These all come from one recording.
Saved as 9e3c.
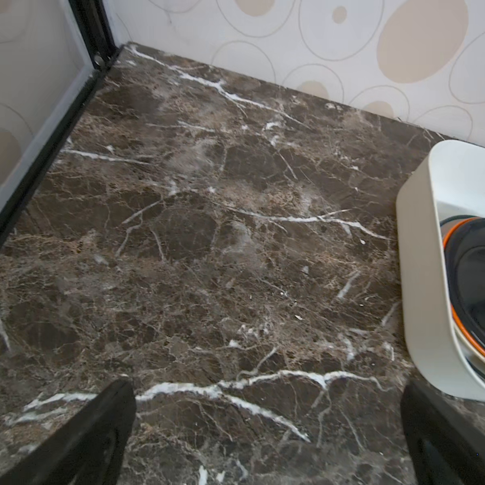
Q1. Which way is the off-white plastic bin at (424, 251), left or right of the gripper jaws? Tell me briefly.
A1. I'd say right.

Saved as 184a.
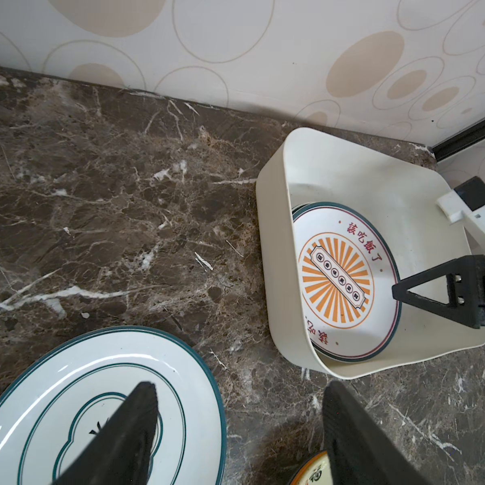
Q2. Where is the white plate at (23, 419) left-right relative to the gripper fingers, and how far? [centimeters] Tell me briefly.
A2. My estimate is 15.1 centimeters left.

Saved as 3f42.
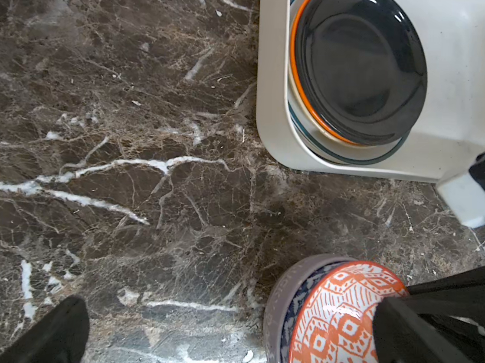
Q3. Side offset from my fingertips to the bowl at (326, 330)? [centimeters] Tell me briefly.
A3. For the bowl at (326, 330): 6.8 centimeters right.

